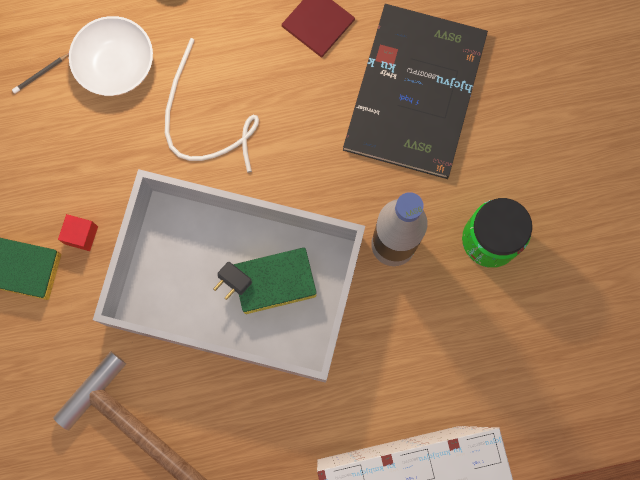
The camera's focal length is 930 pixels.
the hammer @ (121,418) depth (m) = 1.18
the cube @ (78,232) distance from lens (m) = 1.22
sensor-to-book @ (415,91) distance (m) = 1.28
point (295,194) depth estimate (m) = 1.26
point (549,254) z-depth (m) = 1.25
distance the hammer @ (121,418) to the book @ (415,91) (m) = 0.58
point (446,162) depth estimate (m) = 1.26
